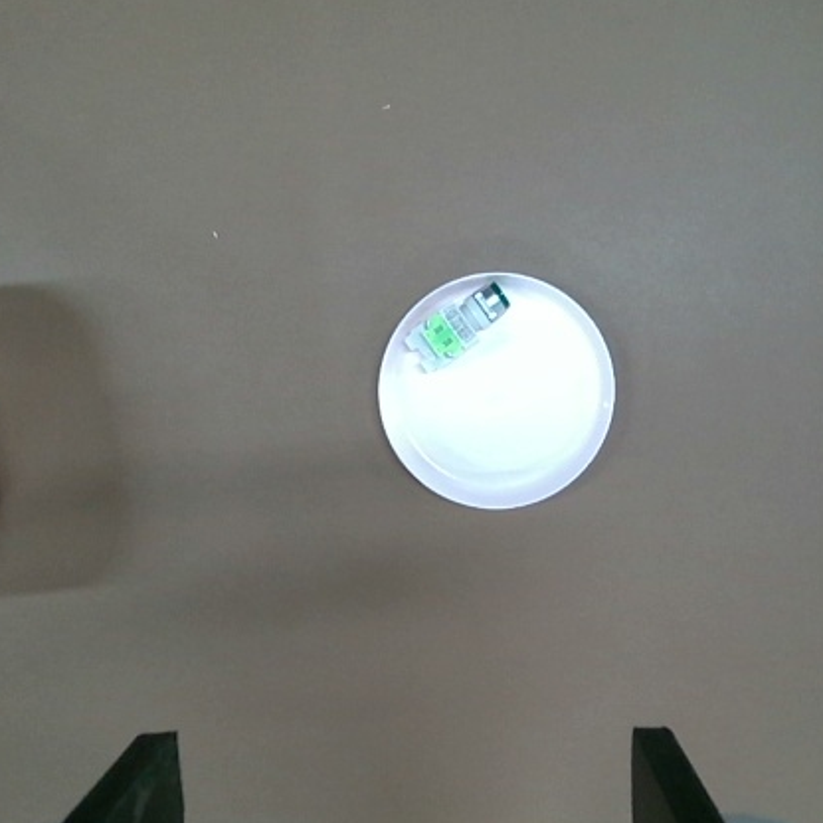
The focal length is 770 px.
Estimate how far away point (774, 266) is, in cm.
59.0
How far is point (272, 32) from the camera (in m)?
0.579
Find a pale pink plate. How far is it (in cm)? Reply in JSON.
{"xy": [513, 414], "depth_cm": 61.6}
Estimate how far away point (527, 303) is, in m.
0.601
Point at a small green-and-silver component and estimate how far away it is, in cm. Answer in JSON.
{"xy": [454, 329], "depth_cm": 58.1}
